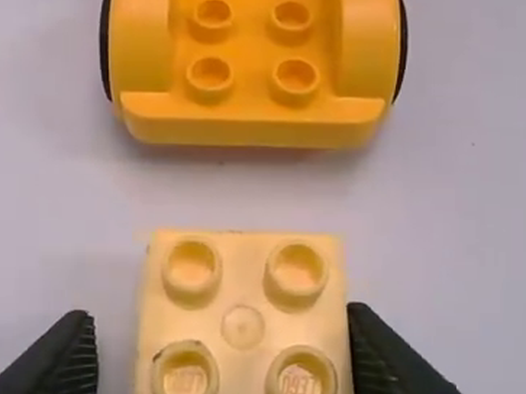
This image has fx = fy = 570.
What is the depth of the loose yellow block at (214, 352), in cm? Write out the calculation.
Physical size: about 3.1 cm
Edges: (136, 352), (348, 352)
Size in pixels = 348 - 136 = 212 px
Distance from the camera = focal length * physical size / size in pixels = 570 * 3.1 / 212 = 8.3 cm
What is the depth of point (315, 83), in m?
0.105
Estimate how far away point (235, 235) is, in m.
0.092
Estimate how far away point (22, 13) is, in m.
0.149
